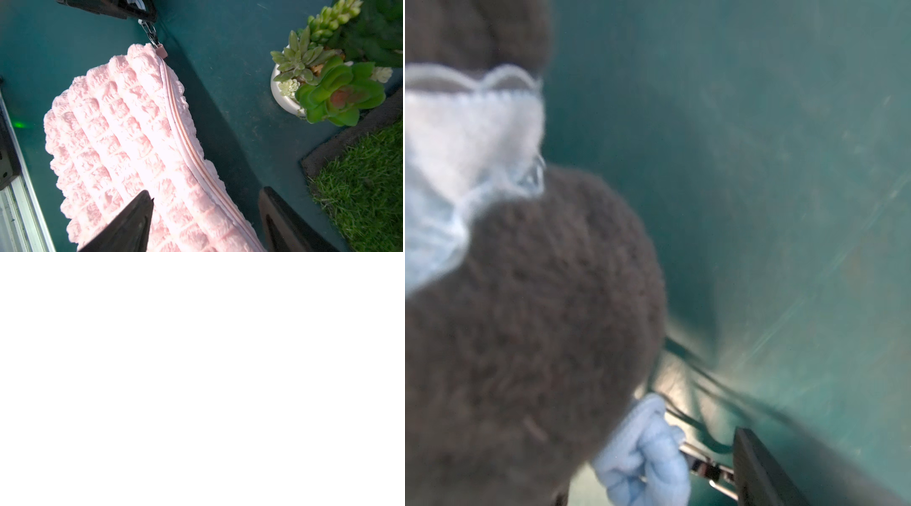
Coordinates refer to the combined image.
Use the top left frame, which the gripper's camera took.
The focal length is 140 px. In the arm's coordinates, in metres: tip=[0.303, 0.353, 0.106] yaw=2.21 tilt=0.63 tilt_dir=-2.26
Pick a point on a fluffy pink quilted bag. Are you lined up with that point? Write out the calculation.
Fluffy pink quilted bag: at (113, 135)
Spot straight below the gripper: (208, 187)
Error right in the image: about -0.101 m
Error up in the image: about 0.042 m
Image right, in the arm's axes = (cos(yaw), sin(yaw)) = (cos(2.21), sin(2.21)) = (-0.597, 0.803)
Image up, in the arm's axes = (-sin(yaw), cos(yaw)) = (-0.803, -0.597)
Move = error right * image right + error up * image up = -0.101 * (-0.597, 0.803) + 0.042 * (-0.803, -0.597) = (0.027, -0.106) m
Goal = tip + move = (0.303, 0.353) + (0.027, -0.106) = (0.330, 0.247) m
Length of the move = sqrt(0.027^2 + (-0.106)^2) = 0.109 m
Lined up (within 0.02 m)? 0.109 >= 0.02, so no
